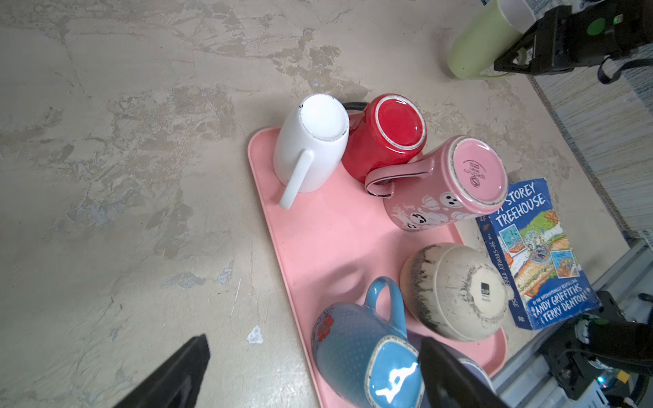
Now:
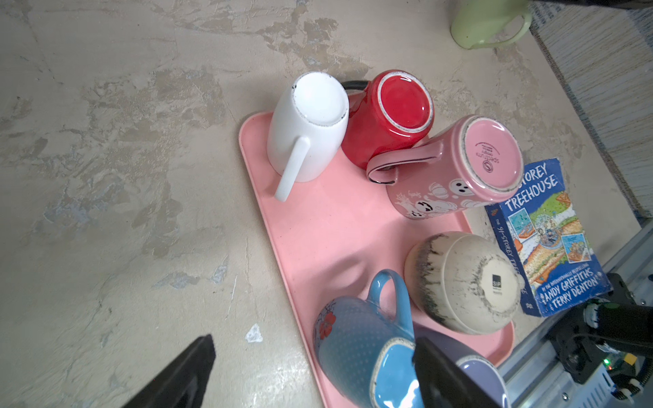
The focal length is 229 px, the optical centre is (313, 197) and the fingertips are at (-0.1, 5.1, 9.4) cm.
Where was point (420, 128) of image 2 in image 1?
[414, 146]
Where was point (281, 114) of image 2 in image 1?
[287, 130]
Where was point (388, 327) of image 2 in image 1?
[383, 327]
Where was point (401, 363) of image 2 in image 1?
[394, 358]
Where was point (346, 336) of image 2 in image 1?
[343, 336]
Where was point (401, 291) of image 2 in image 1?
[396, 296]
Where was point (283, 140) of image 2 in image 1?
[289, 153]
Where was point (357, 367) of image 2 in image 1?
[353, 363]
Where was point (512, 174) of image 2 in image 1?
[497, 189]
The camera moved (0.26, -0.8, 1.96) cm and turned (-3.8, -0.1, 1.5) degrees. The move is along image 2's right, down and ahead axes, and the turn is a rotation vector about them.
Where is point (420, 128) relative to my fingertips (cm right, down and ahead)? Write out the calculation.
Same point in image 1: (414, 146)
Lens distortion: small
Corrected for the turn = (414, 146) rotated by (3.8, 0.1, -1.5) degrees = (415, 127)
Shift in x = 415 - 420 = -5 px, too small to triangulate
Depth: about 24.4 cm
Right of the camera: about 11.5 cm
Down from the camera: about -6.9 cm
Offset = (right, down, depth) - fingertips = (11.5, -6.9, 24.4) - (-0.1, 5.1, 9.4) = (11.6, -12.0, 15.0) cm
Between the fingers? no
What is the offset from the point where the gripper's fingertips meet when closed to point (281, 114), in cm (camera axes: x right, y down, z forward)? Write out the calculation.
Same point in image 1: (287, 130)
Lens distortion: small
Corrected for the turn = (287, 130) rotated by (3.8, 0.1, -1.5) degrees = (285, 114)
Shift in x = 285 - 281 = 4 px, too small to triangulate
Depth: about 21.0 cm
Right of the camera: about -2.9 cm
Down from the camera: about -7.1 cm
Offset = (right, down, depth) - fingertips = (-2.9, -7.1, 21.0) - (-0.1, 5.1, 9.4) = (-2.8, -12.2, 11.6) cm
Between the fingers? no
